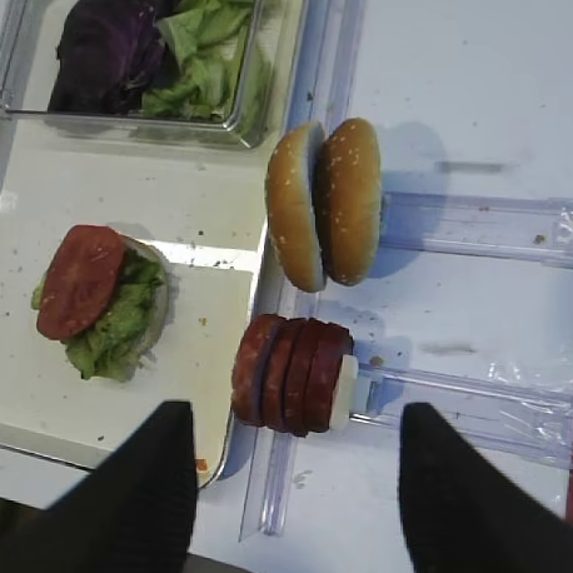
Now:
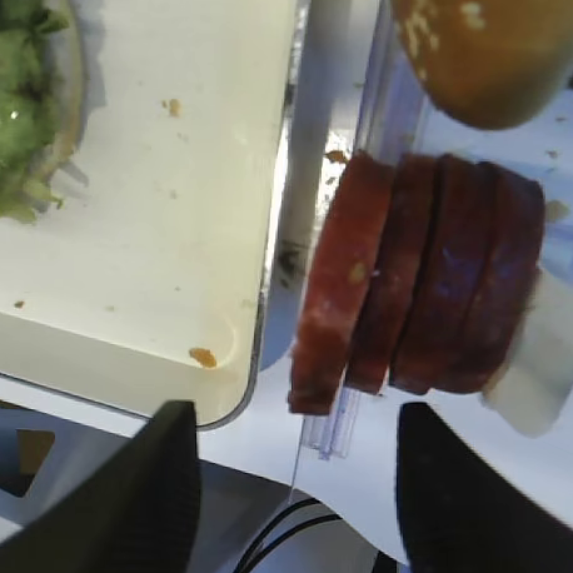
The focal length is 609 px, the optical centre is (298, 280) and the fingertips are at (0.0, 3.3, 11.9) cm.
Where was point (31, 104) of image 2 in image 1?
[142, 311]
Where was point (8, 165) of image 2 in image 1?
[125, 338]
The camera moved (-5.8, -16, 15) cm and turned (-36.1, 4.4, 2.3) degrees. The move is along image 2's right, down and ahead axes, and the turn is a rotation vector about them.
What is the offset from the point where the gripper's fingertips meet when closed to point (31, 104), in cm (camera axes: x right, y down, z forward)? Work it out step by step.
Match in image 1: (142, 311)
Lens distortion: small
Without the rotation = (142, 311) rotated by (36.1, -4.4, -2.3) degrees = (47, -114)
Parallax in y = -114 - 104 = -218 px
Pixels from centre = -114 - 280 = -394 px
Depth = (focal length * move down - pixels from centre * move ahead) / parallax = (609 * (-16) - (-394) * 15) / (-218) = (-9744 - (-5910)) / (-218) = -3834 / (-218) = 17.6 cm
Right of the camera = (x - centre x) * depth / focal length = (31 - 298) * 17.6 / 609 = -7.7 cm
Down from the camera = (y - centre y) * depth / focal length = (104 - 280) * 17.6 / 609 = -5.1 cm
Offset = (right, down, depth) - fingertips = (-7.7, -5.1, 17.6) - (0.0, 3.3, 11.9) = (-7.7, -8.4, 5.7) cm
Between the fingers? no
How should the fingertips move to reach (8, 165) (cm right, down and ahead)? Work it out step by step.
Match in image 1: (125, 338)
Lens distortion: small
Without the rotation = (125, 338) rotated by (36.1, -4.4, -2.3) degrees = (34, -75)
Parallax in y = -75 - 165 = -240 px
Pixels from centre = -75 - 280 = -355 px
Depth = (focal length * move down - pixels from centre * move ahead) / parallax = (609 * (-16) - (-355) * 15) / (-240) = (-9744 - (-5325)) / (-240) = -4419 / (-240) = 18.4 cm
Right of the camera = (x - centre x) * depth / focal length = (8 - 298) * 18.4 / 609 = -8.8 cm
Down from the camera = (y - centre y) * depth / focal length = (165 - 280) * 18.4 / 609 = -3.5 cm
Offset = (right, down, depth) - fingertips = (-8.8, -3.5, 18.4) - (0.0, 3.3, 11.9) = (-8.8, -6.8, 6.5) cm
Between the fingers? no
